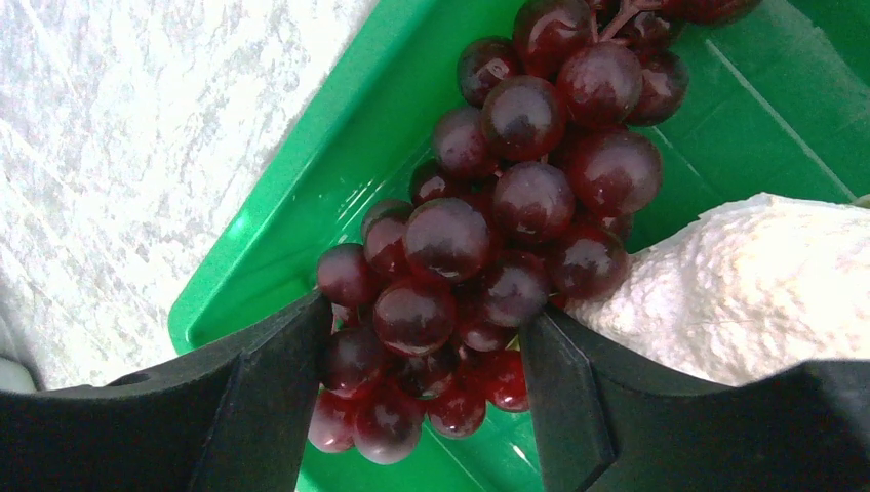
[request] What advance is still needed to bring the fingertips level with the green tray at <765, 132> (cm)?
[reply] around 3 cm
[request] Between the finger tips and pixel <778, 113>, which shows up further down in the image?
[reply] the finger tips
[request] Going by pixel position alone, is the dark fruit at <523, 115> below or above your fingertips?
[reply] above
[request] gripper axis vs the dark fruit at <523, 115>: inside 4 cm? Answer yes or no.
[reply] no
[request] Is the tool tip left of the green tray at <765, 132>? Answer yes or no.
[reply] yes
